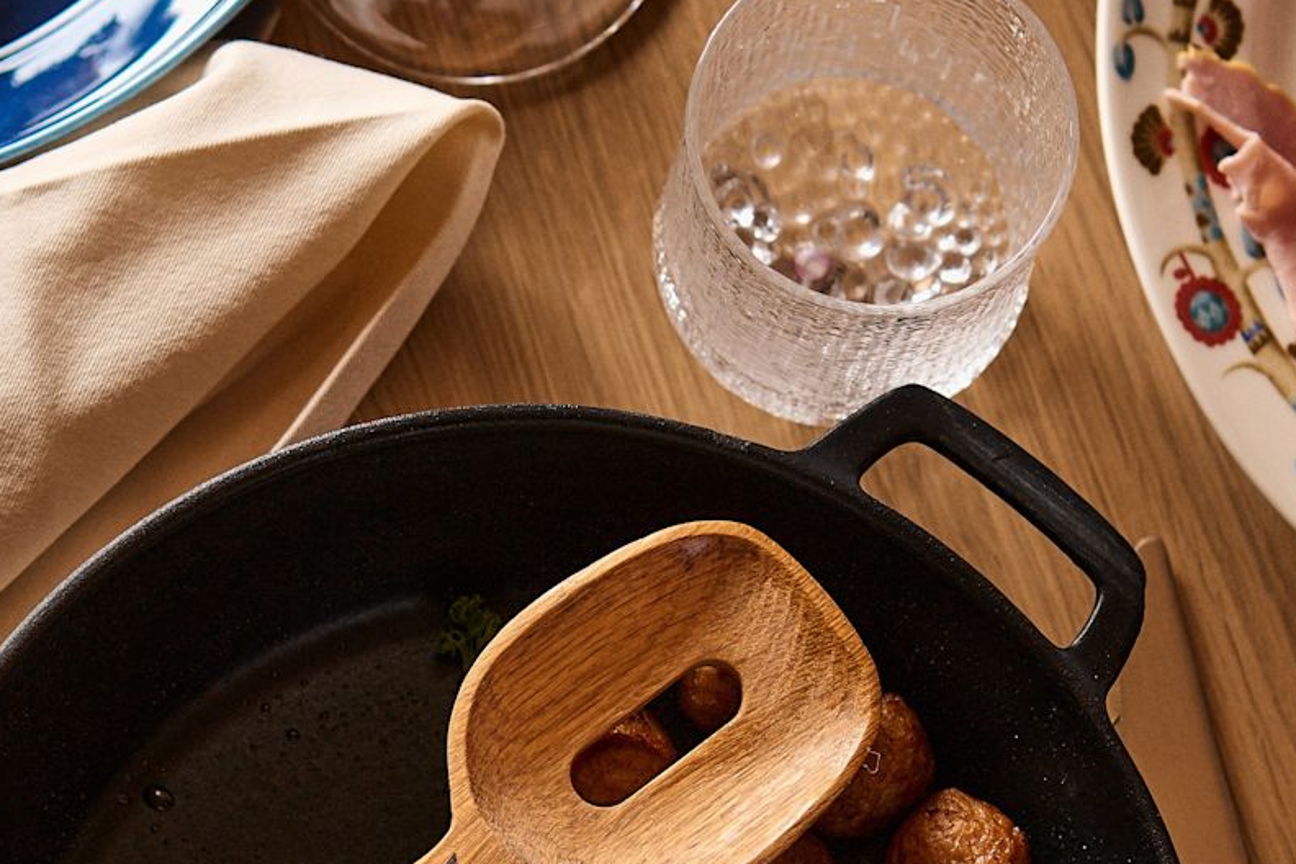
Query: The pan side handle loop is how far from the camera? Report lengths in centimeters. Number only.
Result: 67.6
